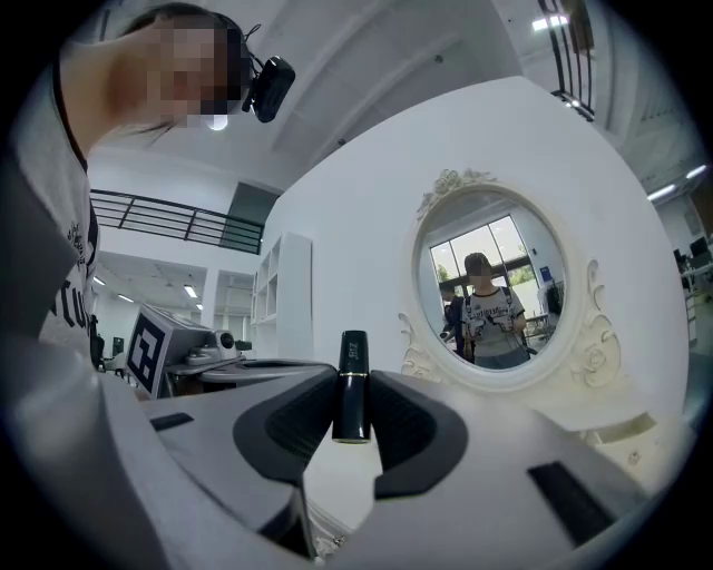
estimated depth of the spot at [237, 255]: 307.5 centimetres.
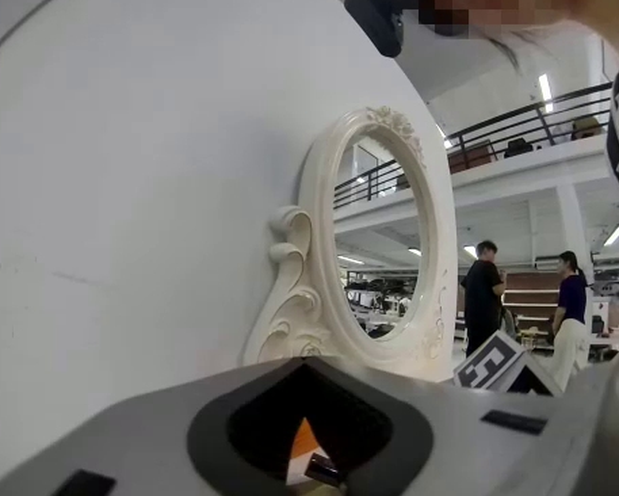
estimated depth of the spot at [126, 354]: 18.6 centimetres.
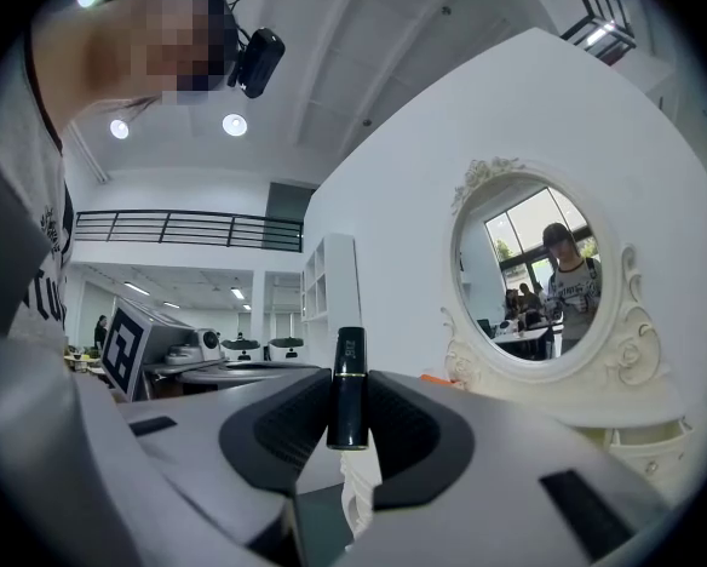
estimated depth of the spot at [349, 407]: 9.7 centimetres.
